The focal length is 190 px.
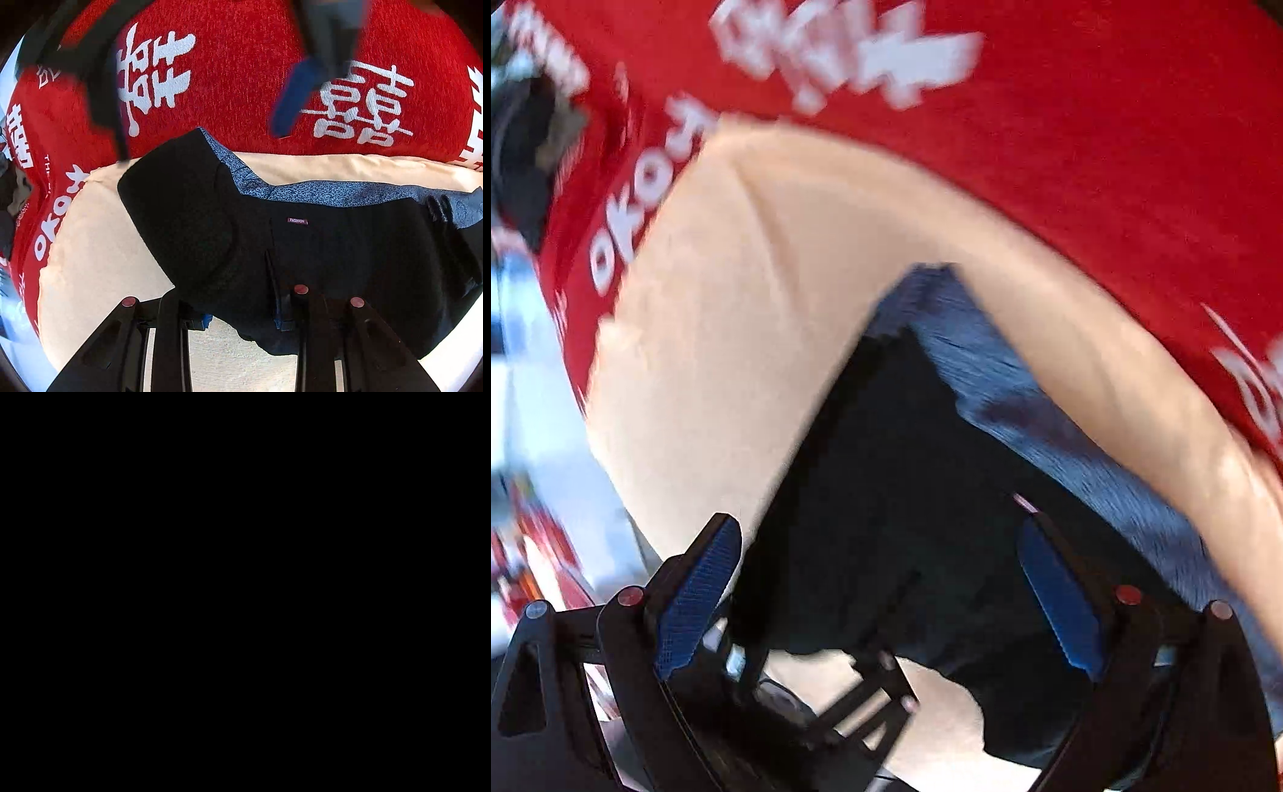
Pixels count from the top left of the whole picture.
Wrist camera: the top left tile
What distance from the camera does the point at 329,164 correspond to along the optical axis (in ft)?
0.862

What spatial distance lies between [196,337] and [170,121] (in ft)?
0.959

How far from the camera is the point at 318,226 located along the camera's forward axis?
7.44 inches

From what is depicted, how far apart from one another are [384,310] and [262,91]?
29.3 centimetres

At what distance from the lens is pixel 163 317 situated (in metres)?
0.059

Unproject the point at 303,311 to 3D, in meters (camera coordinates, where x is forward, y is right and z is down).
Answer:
(0.070, 0.027, 0.048)

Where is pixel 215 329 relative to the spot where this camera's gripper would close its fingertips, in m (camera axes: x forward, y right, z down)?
(0.023, -0.028, 0.089)

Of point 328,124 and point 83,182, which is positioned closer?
point 328,124

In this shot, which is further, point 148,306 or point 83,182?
point 83,182

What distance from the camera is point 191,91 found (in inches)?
8.56

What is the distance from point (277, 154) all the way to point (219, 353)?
280 mm

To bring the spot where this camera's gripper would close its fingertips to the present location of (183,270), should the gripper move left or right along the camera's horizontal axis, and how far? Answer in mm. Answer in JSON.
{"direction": "left", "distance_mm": 24}

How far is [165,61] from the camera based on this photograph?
0.188 m

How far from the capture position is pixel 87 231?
0.242 metres

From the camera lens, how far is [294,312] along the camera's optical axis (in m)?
0.072

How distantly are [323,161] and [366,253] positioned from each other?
157 mm

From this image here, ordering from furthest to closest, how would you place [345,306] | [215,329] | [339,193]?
1. [339,193]
2. [215,329]
3. [345,306]

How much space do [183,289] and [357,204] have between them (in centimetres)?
21.4

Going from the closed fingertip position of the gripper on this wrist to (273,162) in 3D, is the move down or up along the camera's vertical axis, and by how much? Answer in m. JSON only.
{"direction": "up", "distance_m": 0.101}

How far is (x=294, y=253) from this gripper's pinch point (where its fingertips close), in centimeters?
6.9

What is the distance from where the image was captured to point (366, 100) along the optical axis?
18.8 centimetres

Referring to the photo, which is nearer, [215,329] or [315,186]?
[215,329]

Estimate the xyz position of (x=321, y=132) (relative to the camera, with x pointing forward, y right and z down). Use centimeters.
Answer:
(24.6, 11.6, -10.9)

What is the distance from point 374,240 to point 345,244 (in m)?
0.040

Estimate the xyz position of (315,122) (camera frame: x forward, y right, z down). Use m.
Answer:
(0.235, 0.103, -0.119)

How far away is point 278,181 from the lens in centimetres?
26.1

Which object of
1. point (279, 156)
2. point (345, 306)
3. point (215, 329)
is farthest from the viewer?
point (279, 156)
